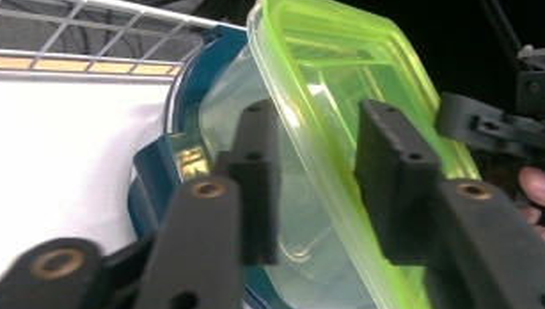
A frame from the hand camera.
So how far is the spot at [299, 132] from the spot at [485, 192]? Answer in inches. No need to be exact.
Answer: 2 in.
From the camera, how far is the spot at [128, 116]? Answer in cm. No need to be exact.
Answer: 21 cm.
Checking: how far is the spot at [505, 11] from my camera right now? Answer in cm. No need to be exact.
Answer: 102 cm.
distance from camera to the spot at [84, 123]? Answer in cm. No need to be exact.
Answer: 19 cm.
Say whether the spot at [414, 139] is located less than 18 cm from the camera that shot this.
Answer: Yes.
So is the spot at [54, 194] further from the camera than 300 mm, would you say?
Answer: No.
